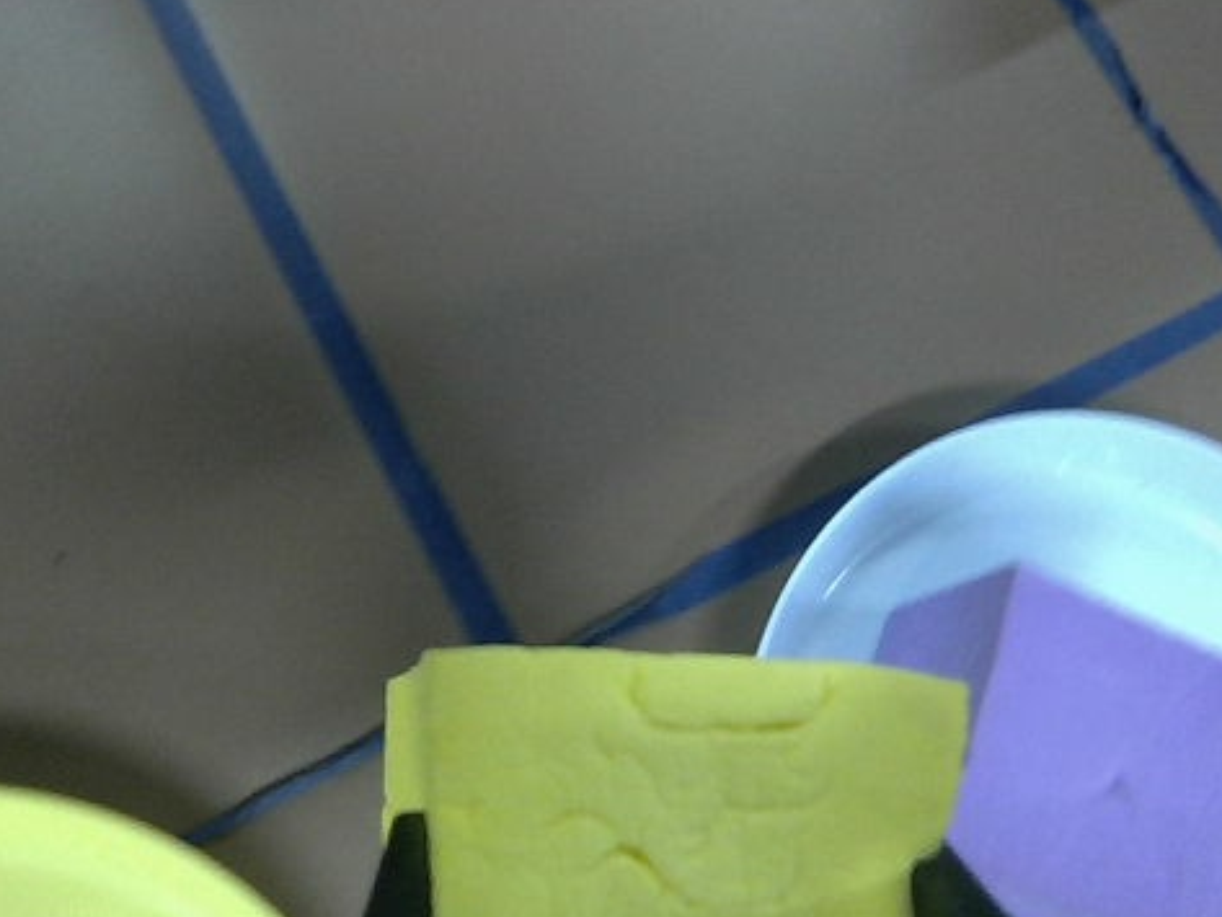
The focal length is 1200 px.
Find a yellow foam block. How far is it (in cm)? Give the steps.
Position in the image: (678, 840)
Edge pixels: (432, 855), (921, 855)
Size in the image = 921 - 432 = 489 px
True size ≈ 5.6 cm
Distance from the camera = focal length × true size / size in the image = 1200 × 5.6 / 489 = 13.7 cm
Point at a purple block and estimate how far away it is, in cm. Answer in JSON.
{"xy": [1109, 809], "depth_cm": 22.9}
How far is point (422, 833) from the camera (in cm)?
14.2
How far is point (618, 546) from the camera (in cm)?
28.7
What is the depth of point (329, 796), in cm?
26.1
